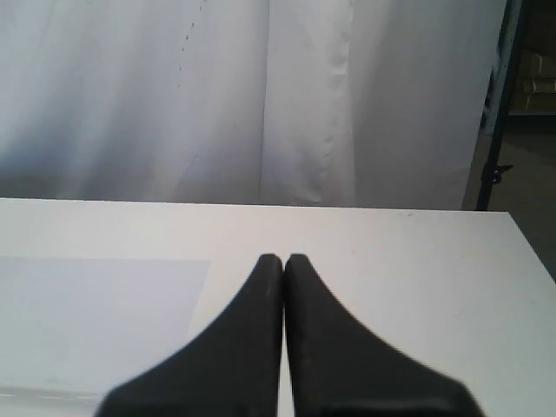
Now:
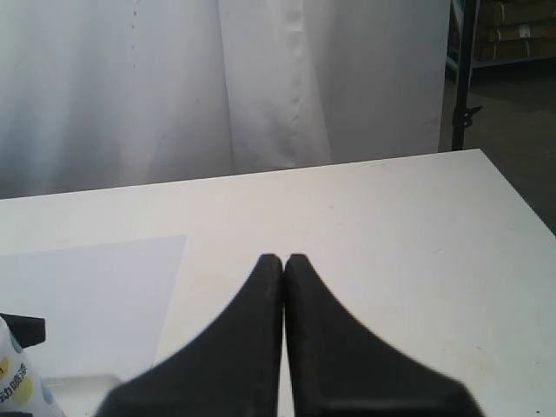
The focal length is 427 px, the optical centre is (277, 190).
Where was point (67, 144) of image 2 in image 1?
[103, 153]
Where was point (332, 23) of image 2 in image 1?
[373, 69]
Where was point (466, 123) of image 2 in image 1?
[495, 180]
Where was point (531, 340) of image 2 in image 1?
out of view
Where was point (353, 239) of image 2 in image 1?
[373, 290]
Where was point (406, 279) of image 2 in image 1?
[423, 340]
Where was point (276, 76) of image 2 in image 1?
[313, 114]
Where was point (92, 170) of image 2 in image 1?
[123, 180]
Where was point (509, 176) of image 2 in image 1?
[530, 231]
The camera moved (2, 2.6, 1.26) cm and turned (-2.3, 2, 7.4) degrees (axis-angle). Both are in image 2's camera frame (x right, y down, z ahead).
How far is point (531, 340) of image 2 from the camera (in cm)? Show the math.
Match in image 1: out of view, so can't triangulate
Depth by eye: about 37.3 cm
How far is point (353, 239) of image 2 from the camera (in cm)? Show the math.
Match in image 1: (373, 290)
Lens distortion: small
Without the rotation = (373, 290) rotated by (2.3, -2, -7.4) degrees = (368, 259)
Disparity in y = 259 - 239 = 20 px
Pixels from centre = 259 - 190 = 69 px
Depth = (focal length * move down - pixels from centre * move ahead) / disparity = (427 * 2.6 - 69 * 1.26) / 20 = (1110.2 - 86.94) / 20 = 1023.26 / 20 = 51.2 cm
